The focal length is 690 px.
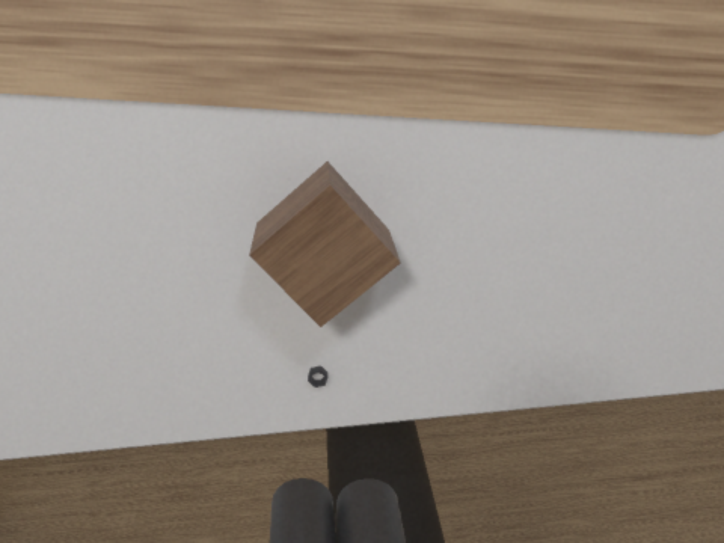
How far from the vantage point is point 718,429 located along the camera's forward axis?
149.0cm

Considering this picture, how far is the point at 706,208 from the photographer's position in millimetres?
343

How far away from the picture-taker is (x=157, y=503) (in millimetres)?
1467

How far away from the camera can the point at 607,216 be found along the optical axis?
0.341 m

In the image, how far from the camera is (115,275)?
33.4cm

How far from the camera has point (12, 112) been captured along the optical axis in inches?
11.89

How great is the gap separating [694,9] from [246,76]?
0.195 m

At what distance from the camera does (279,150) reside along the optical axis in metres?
0.317

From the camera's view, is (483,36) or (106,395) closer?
(483,36)

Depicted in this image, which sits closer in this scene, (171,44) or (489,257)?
(171,44)

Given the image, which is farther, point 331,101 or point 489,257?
point 489,257

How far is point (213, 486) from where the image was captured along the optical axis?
57.49 inches

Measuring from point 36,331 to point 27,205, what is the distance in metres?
0.066

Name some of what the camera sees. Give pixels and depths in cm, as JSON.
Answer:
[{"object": "nut", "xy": [317, 371], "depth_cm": 35.6}, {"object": "cube", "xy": [323, 245], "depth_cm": 28.8}]

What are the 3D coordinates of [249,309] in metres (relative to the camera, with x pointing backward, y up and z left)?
(-0.346, -0.019, 0.057)

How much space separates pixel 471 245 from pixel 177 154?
0.147 metres

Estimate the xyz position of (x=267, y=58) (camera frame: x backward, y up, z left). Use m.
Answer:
(-0.300, 0.093, 0.041)

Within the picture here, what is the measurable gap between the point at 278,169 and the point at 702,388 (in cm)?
25.3
